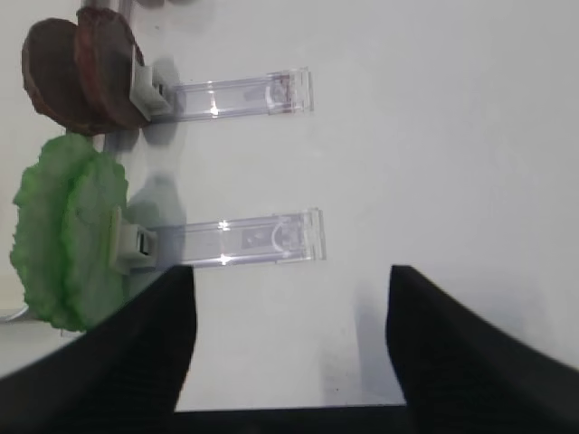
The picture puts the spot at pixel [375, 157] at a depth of 34.4cm.
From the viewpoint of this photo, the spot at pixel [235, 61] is 38.7cm away.
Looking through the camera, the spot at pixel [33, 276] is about 22.3cm away.
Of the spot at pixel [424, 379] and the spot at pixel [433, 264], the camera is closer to the spot at pixel [424, 379].
